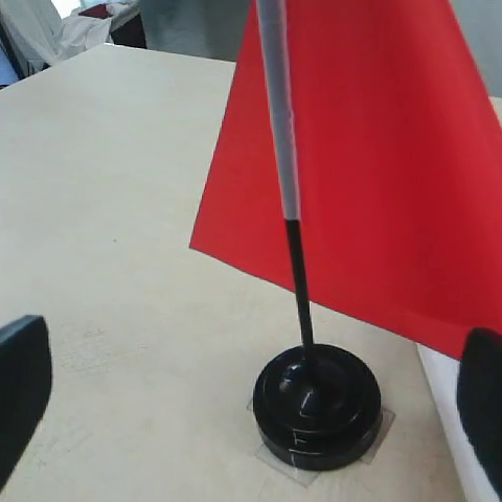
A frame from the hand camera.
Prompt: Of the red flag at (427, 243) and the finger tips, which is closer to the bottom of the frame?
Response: The finger tips are nearer the bottom of the frame than the red flag at (427, 243).

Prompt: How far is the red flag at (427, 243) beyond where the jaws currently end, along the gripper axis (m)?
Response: 0.058 metres more.

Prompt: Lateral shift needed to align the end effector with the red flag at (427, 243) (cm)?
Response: 6.0 centimetres to the right to line up with the red flag at (427, 243).

